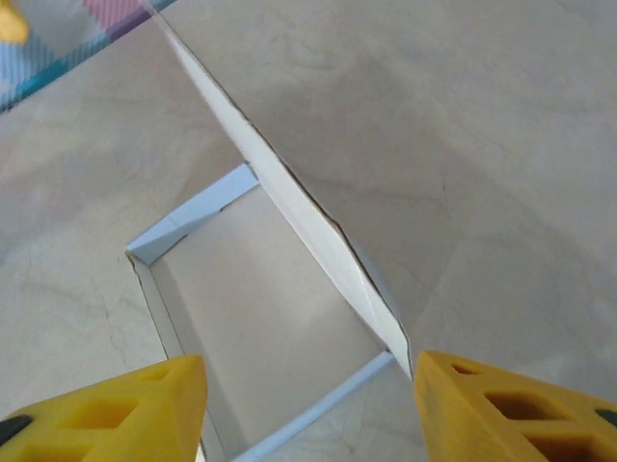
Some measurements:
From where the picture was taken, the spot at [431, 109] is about 34.0 cm away.
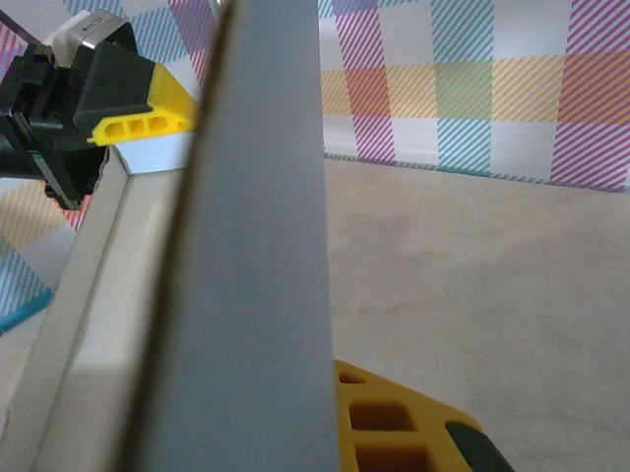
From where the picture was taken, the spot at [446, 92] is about 60.3 cm away.
